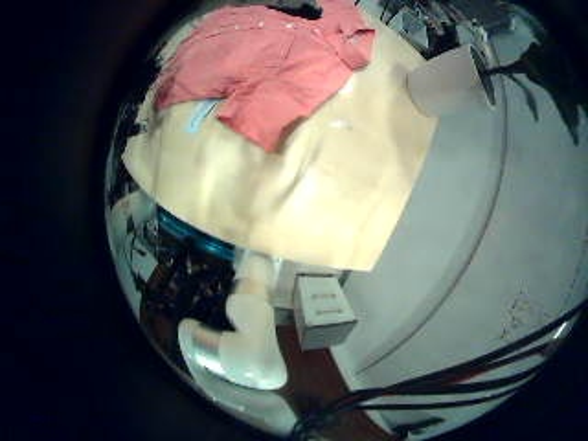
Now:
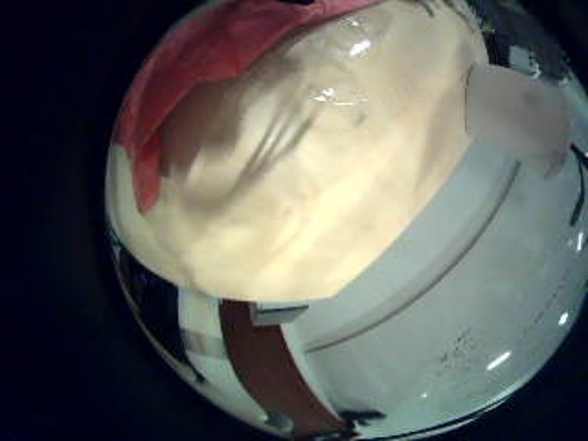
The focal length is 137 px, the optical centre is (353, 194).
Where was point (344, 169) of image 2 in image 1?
[350, 150]
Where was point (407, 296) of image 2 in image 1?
[447, 283]
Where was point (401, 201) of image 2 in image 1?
[392, 169]
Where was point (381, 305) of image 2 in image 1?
[424, 301]
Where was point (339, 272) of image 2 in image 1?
[366, 234]
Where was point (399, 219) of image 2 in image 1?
[398, 185]
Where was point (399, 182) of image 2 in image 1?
[384, 156]
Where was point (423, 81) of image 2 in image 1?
[375, 103]
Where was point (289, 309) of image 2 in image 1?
[334, 325]
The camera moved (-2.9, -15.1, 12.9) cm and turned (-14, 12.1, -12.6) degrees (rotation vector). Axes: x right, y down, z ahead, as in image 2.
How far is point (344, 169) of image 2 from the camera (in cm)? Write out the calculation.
Same point in image 1: (350, 150)
Lens distortion: small
With the camera's turn undone = (350, 150) rotated by (14, -12.1, 12.6) degrees = (334, 105)
Parallax in y = 105 - 169 = -64 px
Pixels from centre = 105 - 194 = -89 px
Depth = (focal length · move down - pixels from centre · move ahead) / parallax = (137 · (-15.1) - (-89) · 12.9) / (-64) = (-2068.7 - (-1148.1)) / (-64) = -920.6 / (-64) = 14.4 cm
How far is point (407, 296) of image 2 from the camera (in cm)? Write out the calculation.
Same point in image 1: (447, 283)
Lens distortion: too large to triangulate
Depth ≈ 58.1 cm
